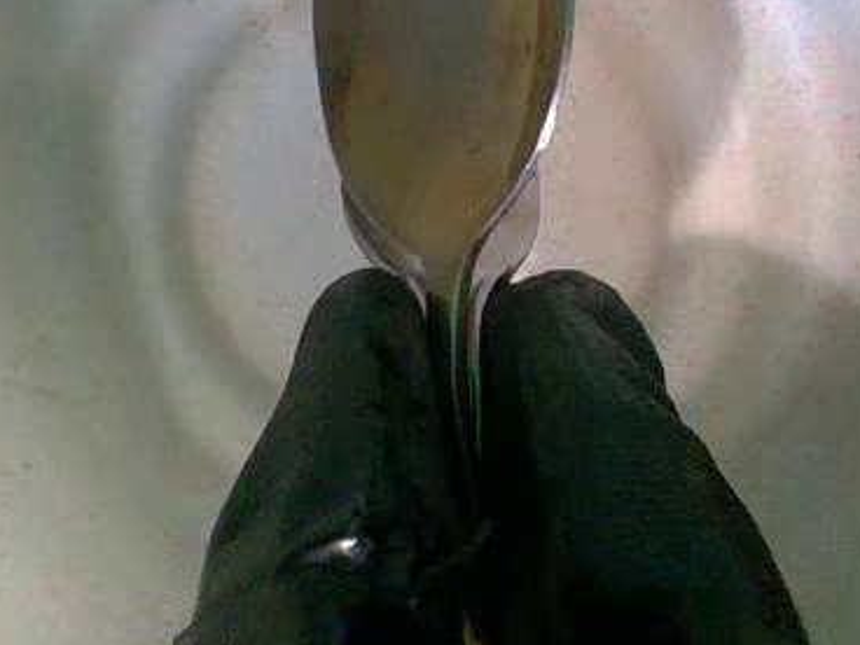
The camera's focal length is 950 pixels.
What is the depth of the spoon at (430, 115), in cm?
10.5
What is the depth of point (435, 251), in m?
0.10
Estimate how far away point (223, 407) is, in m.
0.14
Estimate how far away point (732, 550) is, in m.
0.06
